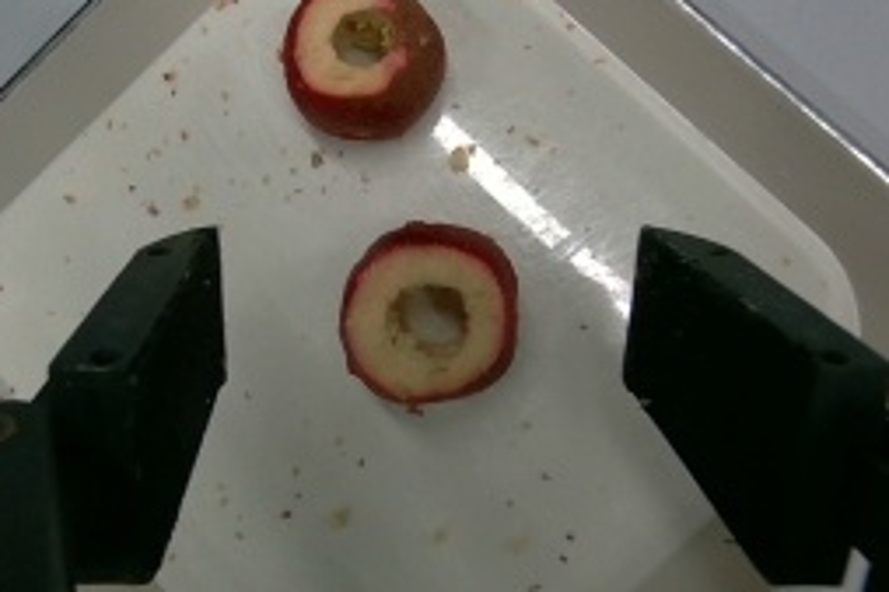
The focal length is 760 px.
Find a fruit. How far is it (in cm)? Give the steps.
Position in the image: (362, 40)
Opposite edges: (303, 0), (419, 117)
Apparent span = sqrt((419 - 303)^2 + (117 - 0)^2) = 165 px
True span: about 2.9 cm
Distance = focal length * true span / apparent span = 760 * 2.9 / 165 = 13.4 cm
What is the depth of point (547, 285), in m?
0.137
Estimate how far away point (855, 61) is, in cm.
13.6
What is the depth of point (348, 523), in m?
0.137
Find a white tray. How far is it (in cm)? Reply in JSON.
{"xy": [498, 520], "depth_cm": 13.3}
